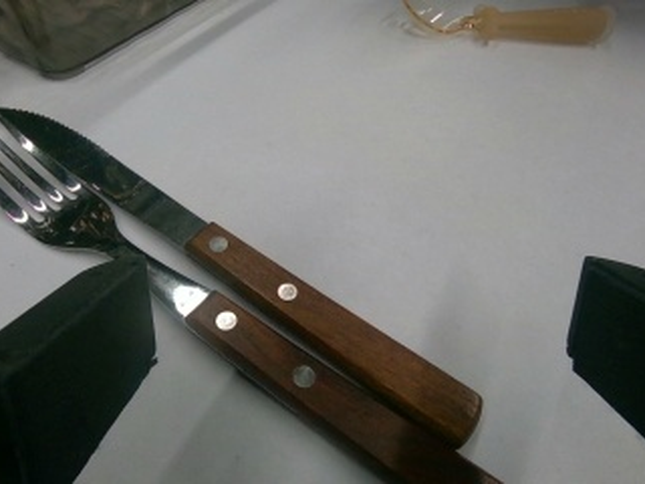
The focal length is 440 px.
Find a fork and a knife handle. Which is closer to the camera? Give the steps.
Fork: at (63, 214), depth ≈ 14.5 cm
Knife handle: at (410, 384), depth ≈ 11.5 cm
Depths: 11.5 < 14.5
Closer to the camera: knife handle
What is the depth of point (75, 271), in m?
0.136
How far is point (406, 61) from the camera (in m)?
0.228
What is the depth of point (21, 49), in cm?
18.5
